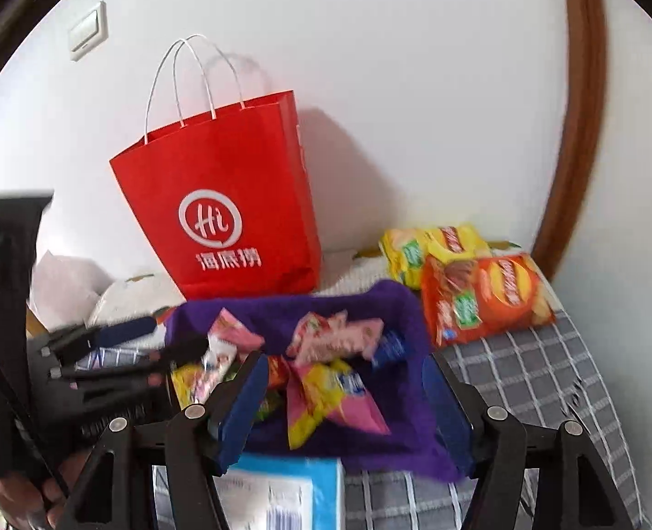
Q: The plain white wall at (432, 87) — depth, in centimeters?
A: That's 32.4 cm.
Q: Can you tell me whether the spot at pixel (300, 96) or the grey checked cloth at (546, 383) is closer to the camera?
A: I'd say the grey checked cloth at (546, 383).
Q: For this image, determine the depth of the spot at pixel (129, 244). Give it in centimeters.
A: That's 47.3 cm.
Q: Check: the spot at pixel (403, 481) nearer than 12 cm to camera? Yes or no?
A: No.
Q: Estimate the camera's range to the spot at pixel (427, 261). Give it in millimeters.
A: It's 357 mm away.
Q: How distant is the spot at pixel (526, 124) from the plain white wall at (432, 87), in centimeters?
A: Close to 18.6 cm.
